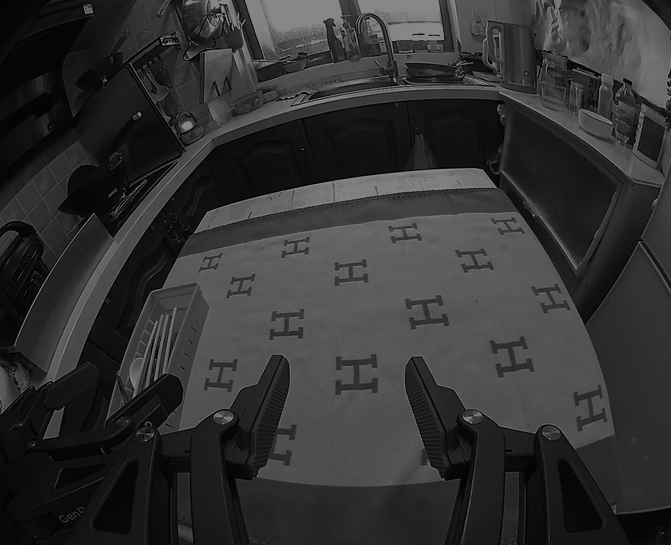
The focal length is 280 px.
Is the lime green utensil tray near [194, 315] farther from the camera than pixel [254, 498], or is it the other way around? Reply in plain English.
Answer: The lime green utensil tray near [194, 315] is the more distant one.
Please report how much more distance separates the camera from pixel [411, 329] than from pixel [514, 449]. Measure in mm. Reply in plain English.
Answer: Close to 249 millimetres.
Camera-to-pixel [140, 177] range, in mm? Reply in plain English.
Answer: Looks like 894 millimetres.
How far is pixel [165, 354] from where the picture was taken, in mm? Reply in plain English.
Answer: Somewhere near 327 millimetres.
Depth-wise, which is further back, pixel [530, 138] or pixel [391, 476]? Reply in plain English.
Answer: My answer is pixel [530, 138].
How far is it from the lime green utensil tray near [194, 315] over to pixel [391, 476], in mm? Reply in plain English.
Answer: My estimate is 330 millimetres.
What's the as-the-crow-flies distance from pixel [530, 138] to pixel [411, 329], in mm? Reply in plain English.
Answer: Best guess: 805 millimetres.
